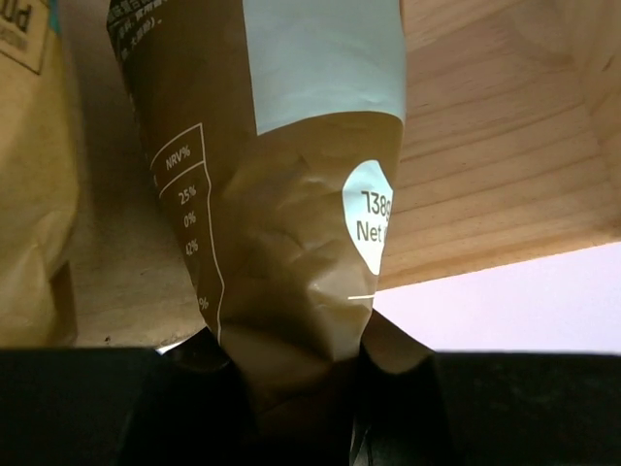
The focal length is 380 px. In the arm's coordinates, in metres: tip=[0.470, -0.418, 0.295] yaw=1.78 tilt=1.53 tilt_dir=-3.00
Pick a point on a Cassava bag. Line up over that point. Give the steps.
Cassava bag: pixel (268, 102)
Going straight down, the gripper lands at: (179, 315)
Offset right in the image: about -0.075 m (as if seen from straight overhead; perspective puts the point's pixel right of the landing spot)
Offset up in the image: about 0.004 m
Image right, in the arm's axes = (cos(yaw), sin(yaw)) = (cos(1.78), sin(1.78)) = (-0.208, 0.978)
Image up, in the arm's axes = (-sin(yaw), cos(yaw)) = (-0.978, -0.208)
Move = offset right * image right + offset up * image up = -0.075 * (-0.208, 0.978) + 0.004 * (-0.978, -0.208) = (0.012, -0.074) m
Goal = tip + move = (0.470, -0.418) + (0.012, -0.074) = (0.482, -0.492) m
Distance to move = sqrt(0.012^2 + (-0.074)^2) = 0.075 m
Lined up before the move (within 0.02 m)? 0.075 >= 0.02, so no
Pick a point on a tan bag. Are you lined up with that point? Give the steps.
Tan bag: pixel (37, 164)
Going straight down, the gripper lands at: (179, 315)
Offset right in the image: about -0.094 m
Offset up in the image: about -0.016 m (as if seen from straight overhead; perspective puts the point's pixel above the landing spot)
Image right, in the arm's axes = (cos(yaw), sin(yaw)) = (cos(1.78), sin(1.78)) = (-0.208, 0.978)
Image up, in the arm's axes = (-sin(yaw), cos(yaw)) = (-0.978, -0.208)
Move = offset right * image right + offset up * image up = -0.094 * (-0.208, 0.978) + (-0.016) * (-0.978, -0.208) = (0.035, -0.089) m
Goal = tip + move = (0.470, -0.418) + (0.035, -0.089) = (0.505, -0.507) m
Distance to move = sqrt(0.035^2 + (-0.089)^2) = 0.096 m
Lined up (within 0.02 m)? 0.096 >= 0.02, so no
